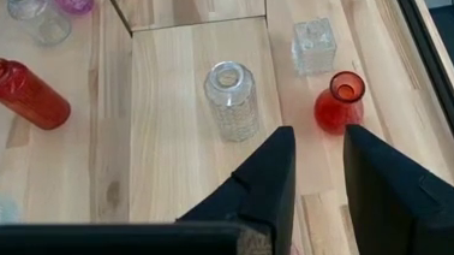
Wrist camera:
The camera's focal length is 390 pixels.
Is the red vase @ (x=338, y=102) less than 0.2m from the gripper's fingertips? No.
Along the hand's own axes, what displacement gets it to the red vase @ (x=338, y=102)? Right 0.057m, down 0.144m and forward 0.339m.
